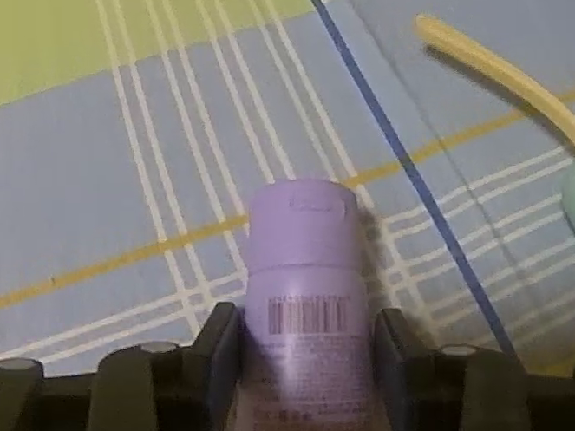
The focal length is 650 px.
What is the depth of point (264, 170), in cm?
19.4
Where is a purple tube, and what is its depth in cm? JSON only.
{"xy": [303, 283], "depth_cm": 14.0}
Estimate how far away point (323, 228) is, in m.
0.150
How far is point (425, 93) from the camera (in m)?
0.208
